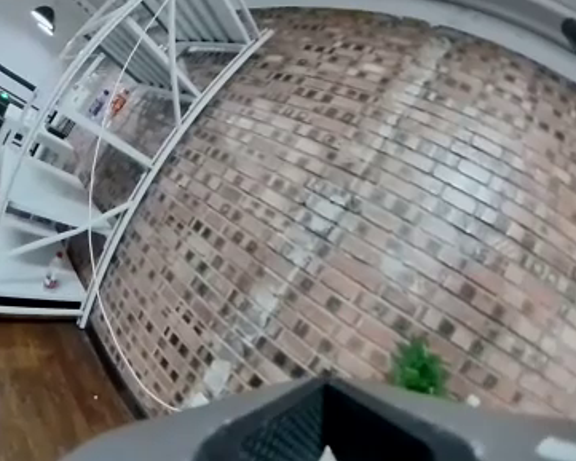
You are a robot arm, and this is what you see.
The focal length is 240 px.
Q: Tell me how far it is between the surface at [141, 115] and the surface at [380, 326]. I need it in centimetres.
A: Roughly 174.6 cm.
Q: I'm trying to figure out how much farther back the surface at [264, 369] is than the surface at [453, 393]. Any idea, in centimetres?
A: Roughly 19.2 cm.
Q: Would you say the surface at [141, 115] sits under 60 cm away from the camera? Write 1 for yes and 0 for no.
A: 0
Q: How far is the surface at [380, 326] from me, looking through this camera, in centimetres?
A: Roughly 59.0 cm.
